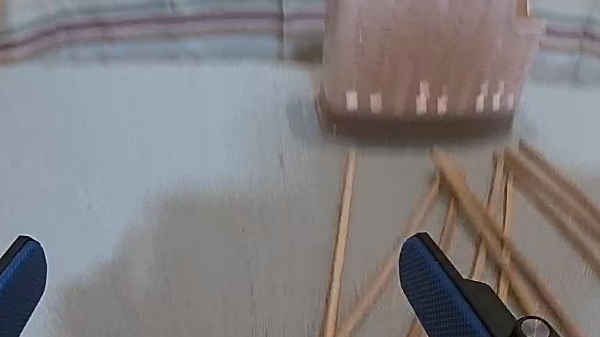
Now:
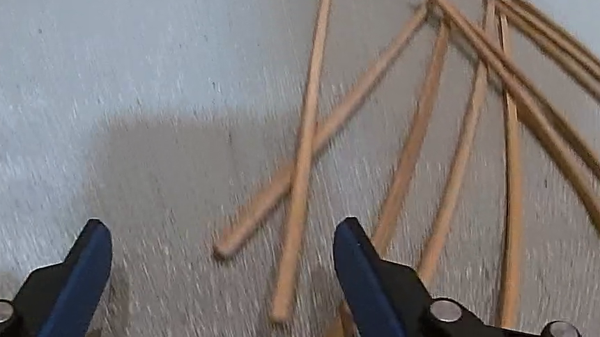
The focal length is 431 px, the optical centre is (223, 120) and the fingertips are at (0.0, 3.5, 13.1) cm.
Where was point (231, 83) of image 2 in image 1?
[265, 283]
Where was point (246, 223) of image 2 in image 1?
out of view
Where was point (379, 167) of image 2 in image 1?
out of view
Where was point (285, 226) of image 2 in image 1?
out of view
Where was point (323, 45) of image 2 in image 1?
[345, 243]
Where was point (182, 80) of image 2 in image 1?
[224, 278]
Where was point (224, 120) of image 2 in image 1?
[260, 320]
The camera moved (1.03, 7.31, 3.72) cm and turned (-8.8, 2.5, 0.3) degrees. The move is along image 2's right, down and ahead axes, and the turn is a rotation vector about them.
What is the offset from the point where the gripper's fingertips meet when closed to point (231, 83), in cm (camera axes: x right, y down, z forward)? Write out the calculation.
In image 1: (265, 283)
Lens distortion: too large to triangulate
Depth: about 20.3 cm
Right of the camera = (x - centre x) * depth / focal length = (231 - 223) * 20.3 / 431 = 0.4 cm
Down from the camera = (y - centre y) * depth / focal length = (83 - 120) * 20.3 / 431 = -1.7 cm
From the fingertips = (right, down, depth) - fingertips = (0.4, -1.7, 20.3) - (0.0, 3.5, 13.1) = (0.4, -5.2, 7.2) cm
If I closed now, would that point be between the fingertips? no
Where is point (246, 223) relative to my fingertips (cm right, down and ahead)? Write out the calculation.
In image 1: out of view, so can't triangulate
Depth: about 14.6 cm
Right of the camera = (x - centre x) * depth / focal length = (246 - 223) * 14.6 / 431 = 0.8 cm
Down from the camera = (y - centre y) * depth / focal length = (223 - 120) * 14.6 / 431 = 3.5 cm
From the fingertips = (right, down, depth) - fingertips = (0.8, 3.5, 14.6) - (0.0, 3.5, 13.1) = (0.8, 0.0, 1.5) cm
If I closed now, would that point be between the fingertips? maybe
